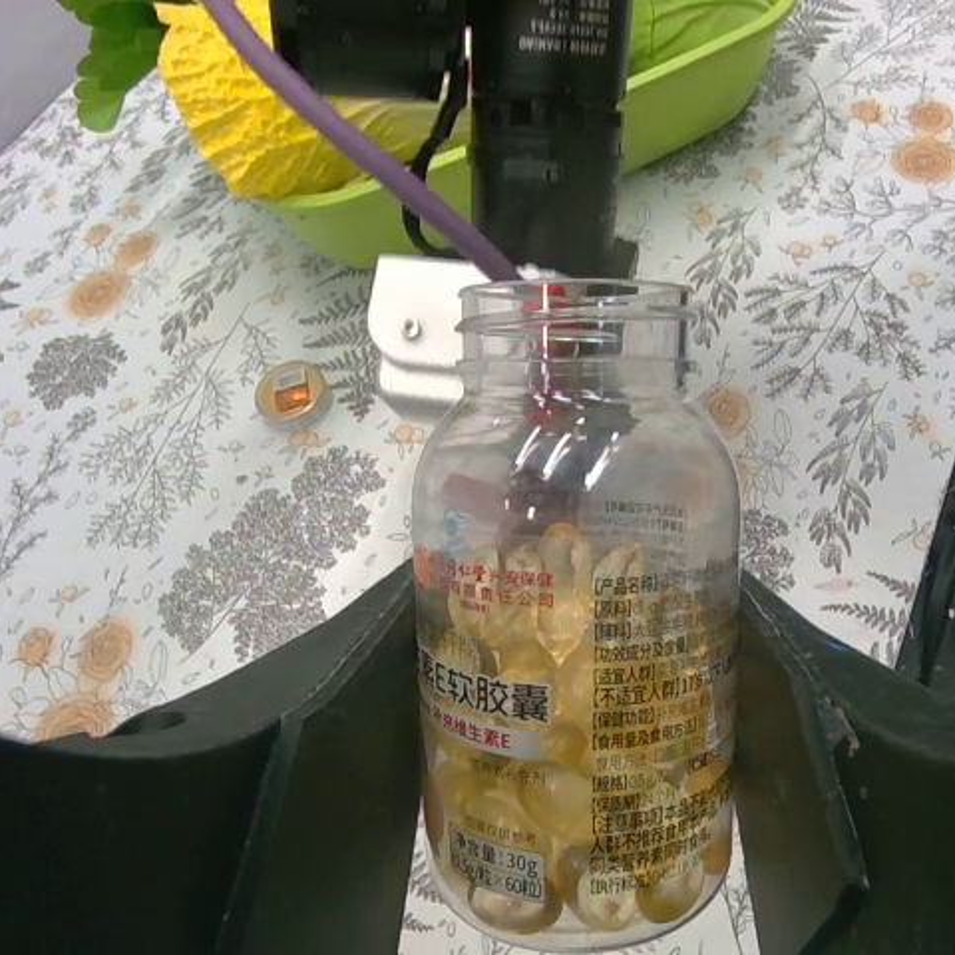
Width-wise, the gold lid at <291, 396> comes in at 0.039 meters.
